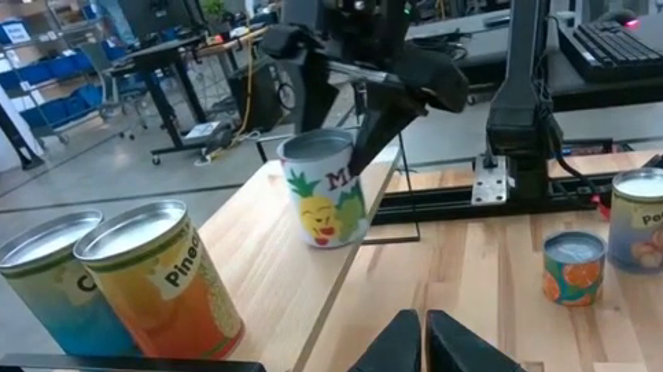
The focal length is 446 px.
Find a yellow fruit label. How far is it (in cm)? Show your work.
Pixel: (322, 192)
Endpoints: (299, 209), (360, 189)
Size in pixels = √((360 - 299)² + (209 - 189)²) = 64 px
Actual size ≈ 5.4 cm
Distance = focal length · actual size / size in pixels = 446 · 5.4 / 64 = 37.6 cm
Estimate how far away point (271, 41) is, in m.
0.38
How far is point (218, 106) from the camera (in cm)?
423.1
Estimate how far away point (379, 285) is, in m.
0.58
